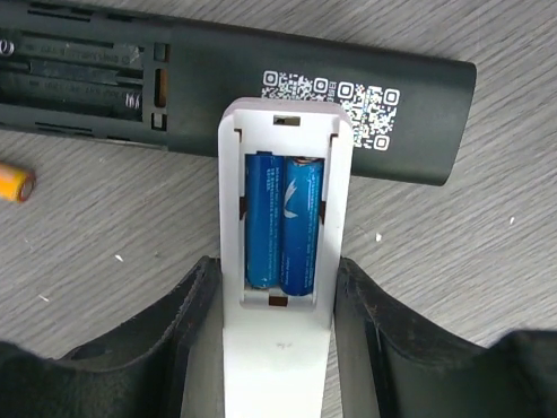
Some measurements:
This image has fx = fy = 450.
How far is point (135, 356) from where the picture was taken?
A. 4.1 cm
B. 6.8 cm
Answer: B
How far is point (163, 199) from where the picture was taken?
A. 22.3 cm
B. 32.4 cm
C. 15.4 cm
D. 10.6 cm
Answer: C
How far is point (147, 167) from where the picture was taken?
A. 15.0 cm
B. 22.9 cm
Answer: A
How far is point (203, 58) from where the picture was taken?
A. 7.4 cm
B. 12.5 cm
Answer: B
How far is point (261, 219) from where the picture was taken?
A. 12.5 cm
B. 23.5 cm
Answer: A
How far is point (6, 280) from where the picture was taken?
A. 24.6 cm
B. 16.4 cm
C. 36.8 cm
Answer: B
